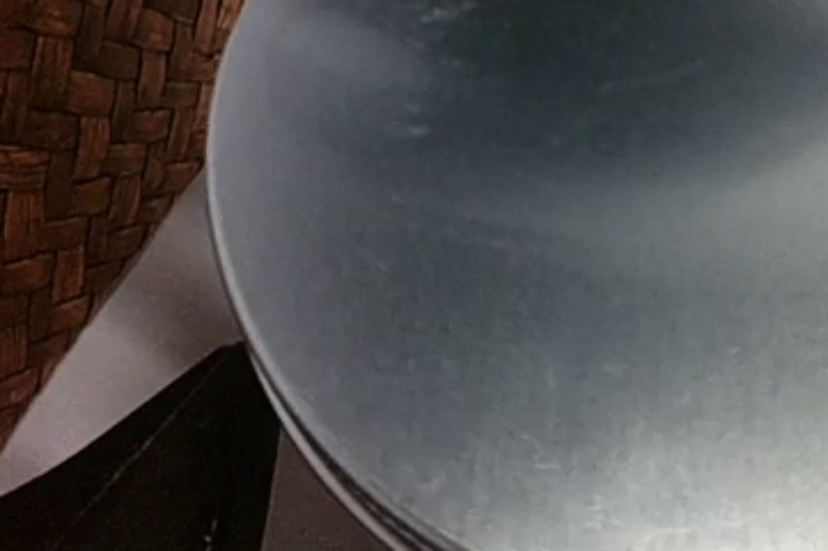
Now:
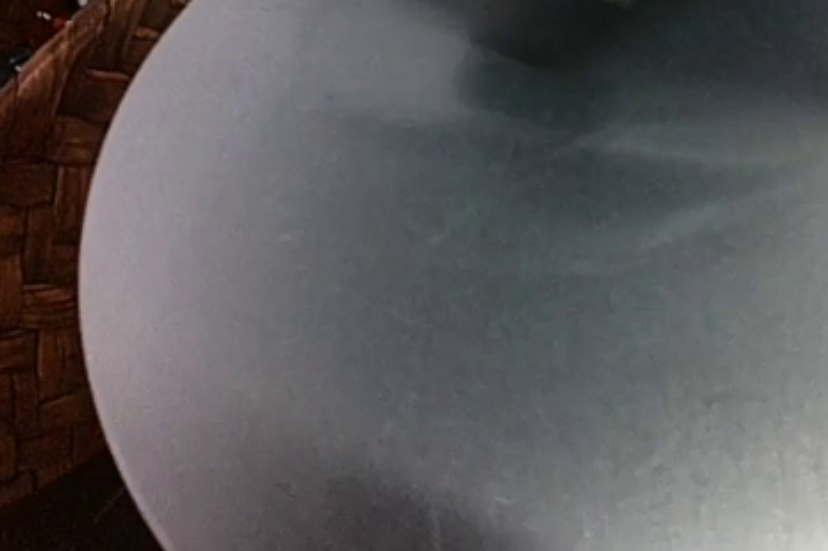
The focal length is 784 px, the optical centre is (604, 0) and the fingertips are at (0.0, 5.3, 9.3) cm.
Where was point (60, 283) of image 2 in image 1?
[31, 146]
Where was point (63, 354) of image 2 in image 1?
[27, 217]
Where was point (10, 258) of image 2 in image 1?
out of view
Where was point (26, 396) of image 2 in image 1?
out of view
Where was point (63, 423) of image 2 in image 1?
[22, 287]
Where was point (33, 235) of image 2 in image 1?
[10, 97]
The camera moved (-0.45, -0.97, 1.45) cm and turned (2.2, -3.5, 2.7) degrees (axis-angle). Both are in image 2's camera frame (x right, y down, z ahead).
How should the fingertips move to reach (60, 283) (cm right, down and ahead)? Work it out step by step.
In image 1: (31, 146)
Lens distortion: too large to triangulate
Estimated depth ≈ 9.0 cm
Right of the camera ≈ -7.9 cm
Down from the camera ≈ 4.1 cm
From the fingertips = (right, down, depth) − fingertips = (-7.9, 4.1, 9.0) − (0.0, 5.3, 9.3) = (-7.9, -1.2, -0.3) cm
Between the fingers? no
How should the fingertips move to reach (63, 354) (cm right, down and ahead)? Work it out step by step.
In image 1: (27, 217)
Lens distortion: too large to triangulate
Estimated depth ≈ 9.1 cm
Right of the camera ≈ -8.3 cm
Down from the camera ≈ 5.4 cm
From the fingertips = (right, down, depth) − fingertips = (-8.3, 5.4, 9.1) − (0.0, 5.3, 9.3) = (-8.3, 0.1, -0.2) cm
Between the fingers? no
